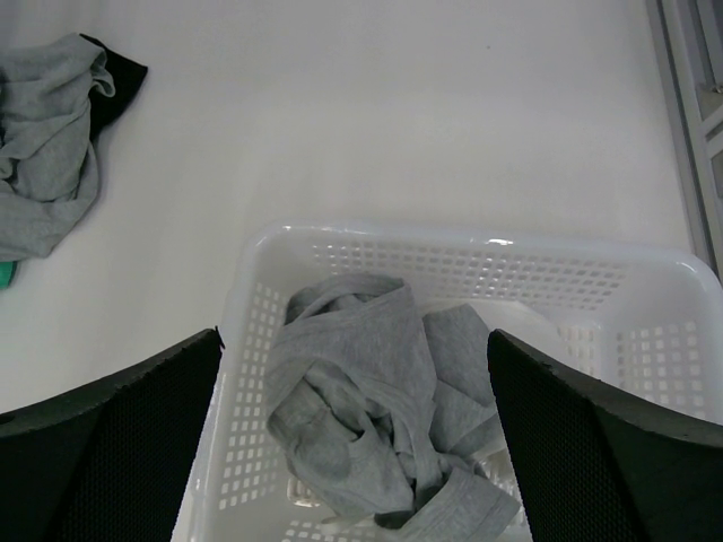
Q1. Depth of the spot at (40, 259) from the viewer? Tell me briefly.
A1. Roughly 45.6 cm.

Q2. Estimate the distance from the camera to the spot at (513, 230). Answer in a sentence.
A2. The camera is 43.7 cm from the spot at (513, 230).

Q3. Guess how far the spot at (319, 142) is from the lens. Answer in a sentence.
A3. It's about 47.6 cm away.

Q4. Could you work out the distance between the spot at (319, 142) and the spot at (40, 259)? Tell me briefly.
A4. Close to 31.6 cm.

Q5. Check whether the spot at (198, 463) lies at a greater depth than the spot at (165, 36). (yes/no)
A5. no

